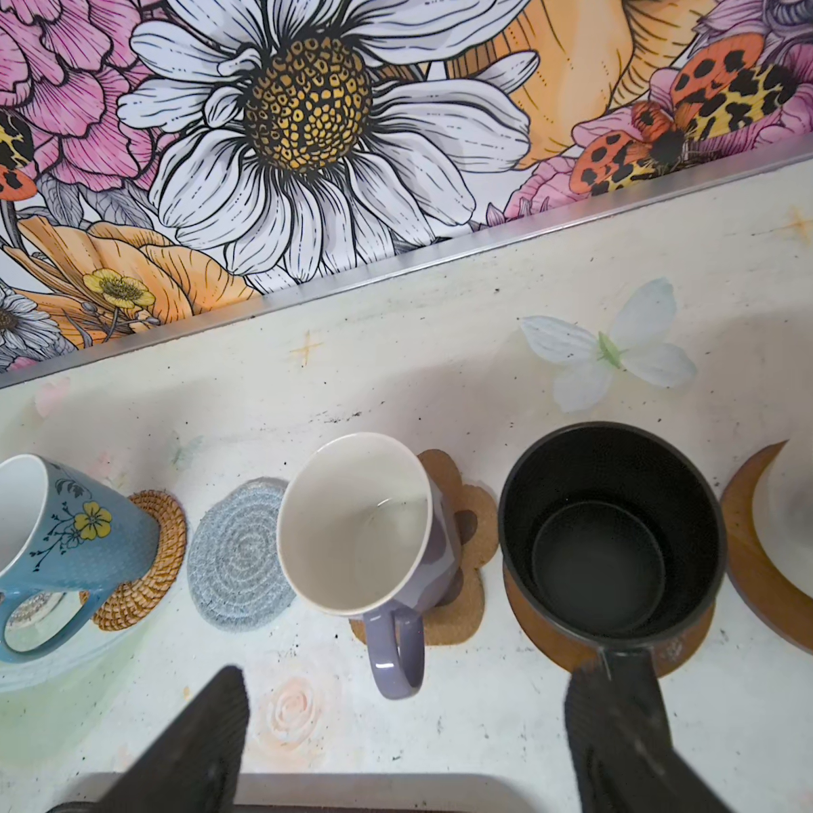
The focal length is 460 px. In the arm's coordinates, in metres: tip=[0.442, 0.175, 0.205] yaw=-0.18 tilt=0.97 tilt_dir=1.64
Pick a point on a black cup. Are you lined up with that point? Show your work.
Black cup: pixel (606, 536)
Going straight down, the gripper lands at: (519, 675)
Gap right in the image ~ 0.059 m
Gap up in the image ~ 0.066 m
Image right, in the arm's axes = (cos(yaw), sin(yaw)) = (cos(-0.18), sin(-0.18)) = (0.984, -0.179)
Image up, in the arm's axes = (-sin(yaw), cos(yaw)) = (0.179, 0.984)
Move = gap right * image right + gap up * image up = 0.059 * (0.984, -0.179) + 0.066 * (0.179, 0.984) = (0.070, 0.054) m
Goal = tip + move = (0.442, 0.175) + (0.070, 0.054) = (0.512, 0.229) m
Distance to move = sqrt(0.070**2 + 0.054**2) = 0.088 m
Lined up (within 0.02 m)? 0.088 >= 0.02, so no
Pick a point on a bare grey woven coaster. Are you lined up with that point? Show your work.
Bare grey woven coaster: pixel (240, 557)
Going straight down, the gripper lands at: (519, 675)
Gap right in the image ~ -0.198 m
Gap up in the image ~ 0.078 m
Image right, in the arm's axes = (cos(yaw), sin(yaw)) = (cos(-0.18), sin(-0.18)) = (0.984, -0.179)
Image up, in the arm's axes = (-sin(yaw), cos(yaw)) = (0.179, 0.984)
Move = gap right * image right + gap up * image up = -0.198 * (0.984, -0.179) + 0.078 * (0.179, 0.984) = (-0.181, 0.112) m
Goal = tip + move = (0.442, 0.175) + (-0.181, 0.112) = (0.261, 0.287) m
Distance to move = sqrt((-0.181)**2 + 0.112**2) = 0.213 m
Lined up (within 0.02 m)? 0.213 >= 0.02, so no
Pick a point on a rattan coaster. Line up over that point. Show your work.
Rattan coaster: pixel (164, 566)
Going straight down, the gripper lands at: (519, 675)
Gap right in the image ~ -0.272 m
Gap up in the image ~ 0.077 m
Image right, in the arm's axes = (cos(yaw), sin(yaw)) = (cos(-0.18), sin(-0.18)) = (0.984, -0.179)
Image up, in the arm's axes = (-sin(yaw), cos(yaw)) = (0.179, 0.984)
Move = gap right * image right + gap up * image up = -0.272 * (0.984, -0.179) + 0.077 * (0.179, 0.984) = (-0.254, 0.124) m
Goal = tip + move = (0.442, 0.175) + (-0.254, 0.124) = (0.188, 0.299) m
Distance to move = sqrt((-0.254)**2 + 0.124**2) = 0.283 m
Lined up already (within 0.02 m)? 0.283 >= 0.02, so no
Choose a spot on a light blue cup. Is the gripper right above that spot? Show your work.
Light blue cup: pixel (51, 536)
Going straight down, the gripper lands at: (519, 675)
Gap right in the image ~ -0.269 m
Gap up in the image ~ 0.077 m
Image right, in the arm's axes = (cos(yaw), sin(yaw)) = (cos(-0.18), sin(-0.18)) = (0.984, -0.179)
Image up, in the arm's axes = (-sin(yaw), cos(yaw)) = (0.179, 0.984)
Move = gap right * image right + gap up * image up = -0.269 * (0.984, -0.179) + 0.077 * (0.179, 0.984) = (-0.251, 0.124) m
Goal = tip + move = (0.442, 0.175) + (-0.251, 0.124) = (0.191, 0.299) m
Distance to move = sqrt((-0.251)**2 + 0.124**2) = 0.280 m
Lined up (within 0.02 m)? 0.280 >= 0.02, so no
